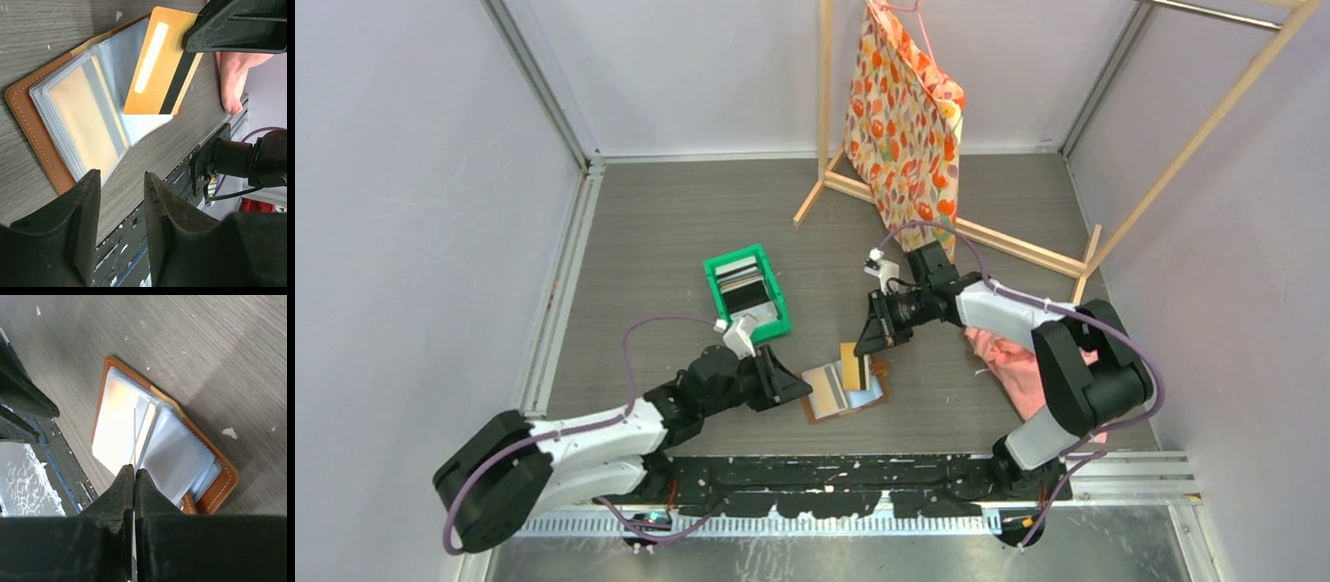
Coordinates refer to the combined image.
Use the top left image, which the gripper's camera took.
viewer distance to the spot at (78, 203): 9.2 cm.
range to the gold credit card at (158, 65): 19.3 cm.
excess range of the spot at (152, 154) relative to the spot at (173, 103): 7.4 cm.
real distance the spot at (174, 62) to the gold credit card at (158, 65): 1.4 cm.
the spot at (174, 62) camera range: 19.8 cm.
